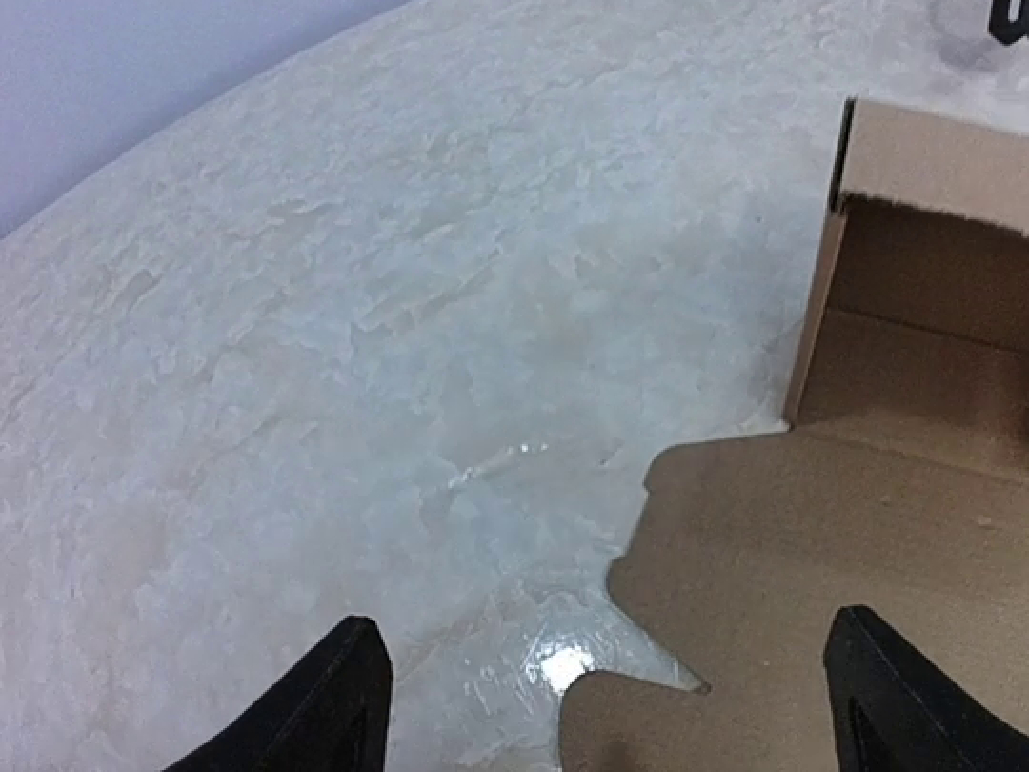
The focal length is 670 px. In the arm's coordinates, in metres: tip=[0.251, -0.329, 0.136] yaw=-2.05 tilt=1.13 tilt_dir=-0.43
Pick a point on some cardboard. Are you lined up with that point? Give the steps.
Cardboard: at (995, 265)
Where the gripper would land, going straight down: (647, 711)
Error right in the picture ≈ 0.137 m
Error up in the picture ≈ 0.127 m
Picture right, in the arm's axes = (cos(yaw), sin(yaw)) = (cos(-2.05), sin(-2.05)) = (-0.461, -0.887)
Picture up, in the arm's axes = (-sin(yaw), cos(yaw)) = (0.887, -0.461)
Move = error right · picture right + error up · picture up = 0.137 · (-0.461, -0.887) + 0.127 · (0.887, -0.461) = (0.049, -0.180) m
Target = tip + move = (0.251, -0.329) + (0.049, -0.180) = (0.300, -0.509) m
Distance to move = √(0.049² + (-0.180)²) = 0.187 m
Lined up (within 0.02 m)? 0.187 ≥ 0.02, so no
